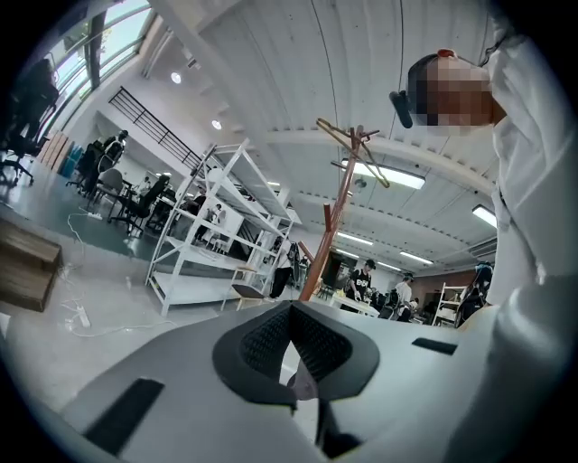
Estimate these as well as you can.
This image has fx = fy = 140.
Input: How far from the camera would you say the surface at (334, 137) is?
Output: Roughly 1.6 feet
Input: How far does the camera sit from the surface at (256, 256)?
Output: Roughly 10.2 feet
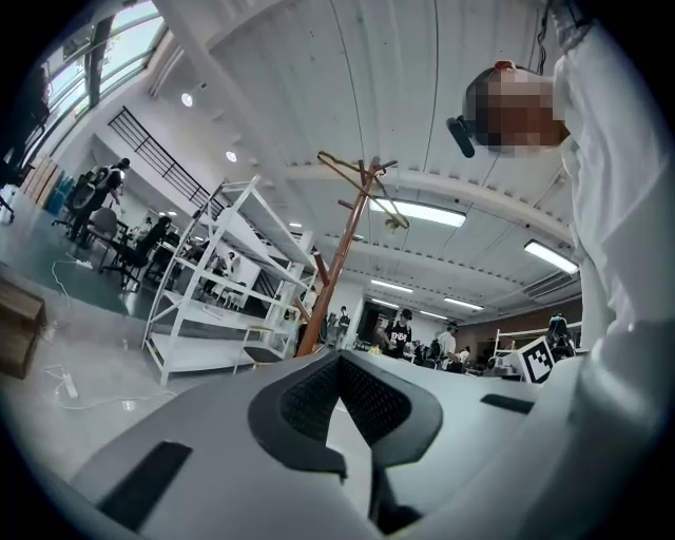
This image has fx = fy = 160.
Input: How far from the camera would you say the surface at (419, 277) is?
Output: Roughly 14.1 feet
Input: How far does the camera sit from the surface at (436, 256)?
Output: Roughly 10.1 feet
